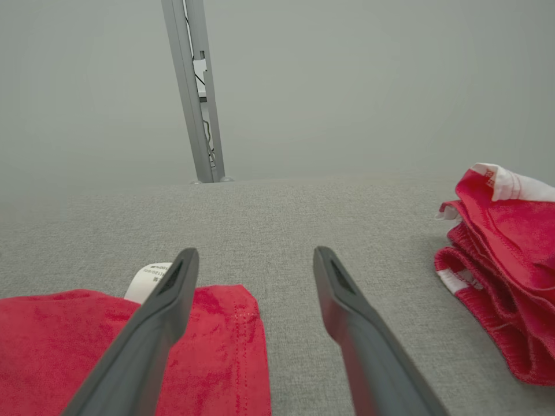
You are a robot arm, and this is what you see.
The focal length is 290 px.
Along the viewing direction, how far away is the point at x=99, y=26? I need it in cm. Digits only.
51.9

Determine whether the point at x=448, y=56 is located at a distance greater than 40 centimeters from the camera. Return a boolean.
True

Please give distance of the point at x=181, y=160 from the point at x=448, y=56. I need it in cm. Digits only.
58.3

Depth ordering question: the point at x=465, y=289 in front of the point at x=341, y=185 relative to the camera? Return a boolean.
True

